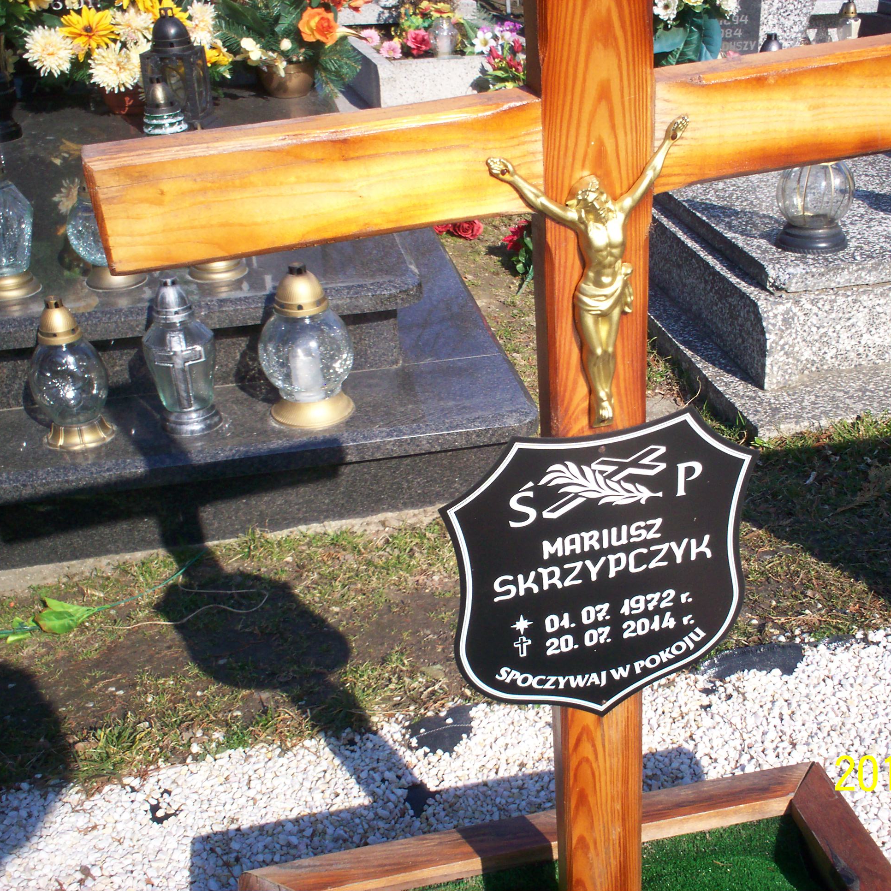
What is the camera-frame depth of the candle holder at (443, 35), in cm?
522.1
